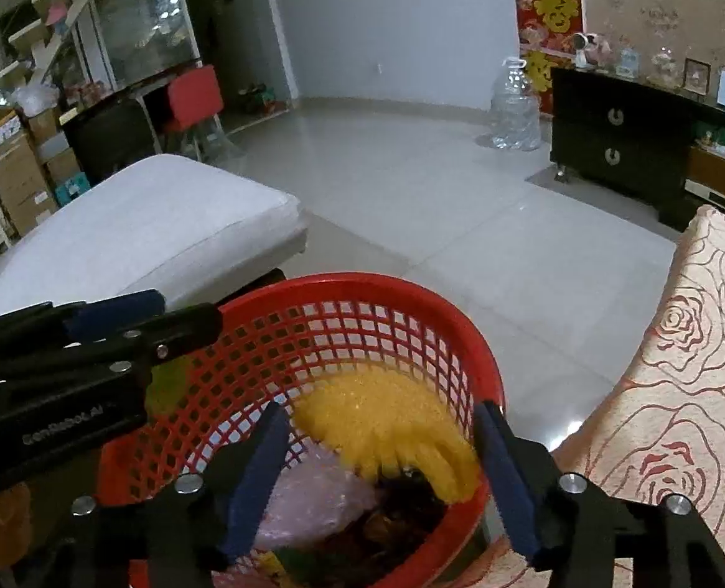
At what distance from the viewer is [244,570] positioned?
197mm

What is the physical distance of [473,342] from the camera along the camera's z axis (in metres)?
0.166

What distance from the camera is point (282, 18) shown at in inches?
107.92

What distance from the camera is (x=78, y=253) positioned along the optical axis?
0.488 meters

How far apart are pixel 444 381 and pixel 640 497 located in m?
0.133

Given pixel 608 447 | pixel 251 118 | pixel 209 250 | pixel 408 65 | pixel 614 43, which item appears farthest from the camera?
pixel 251 118

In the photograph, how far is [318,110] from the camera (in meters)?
2.900

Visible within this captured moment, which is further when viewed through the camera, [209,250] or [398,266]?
[398,266]

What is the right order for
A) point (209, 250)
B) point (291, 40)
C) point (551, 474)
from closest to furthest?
1. point (551, 474)
2. point (209, 250)
3. point (291, 40)

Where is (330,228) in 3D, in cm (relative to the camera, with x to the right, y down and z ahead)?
(-10.9, -22.1, 128.0)

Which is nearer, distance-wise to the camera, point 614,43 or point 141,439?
point 141,439

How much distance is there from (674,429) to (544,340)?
0.604 metres

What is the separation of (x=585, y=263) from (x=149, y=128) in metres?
2.178

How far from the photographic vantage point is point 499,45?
152.9 centimetres

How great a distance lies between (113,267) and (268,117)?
3251 millimetres

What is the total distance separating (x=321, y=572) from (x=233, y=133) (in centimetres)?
344.0

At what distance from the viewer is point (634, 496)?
14.4 centimetres

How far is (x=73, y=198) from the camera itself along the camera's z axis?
169.5cm

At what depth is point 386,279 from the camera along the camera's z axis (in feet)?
0.730

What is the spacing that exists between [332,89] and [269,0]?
45.59 inches

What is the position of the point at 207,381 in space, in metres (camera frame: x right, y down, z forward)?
(-0.107, 0.058, 0.243)

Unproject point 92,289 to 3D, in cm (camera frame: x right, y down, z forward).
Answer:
(-33.0, -1.1, 38.5)

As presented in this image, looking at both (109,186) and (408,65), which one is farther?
(408,65)
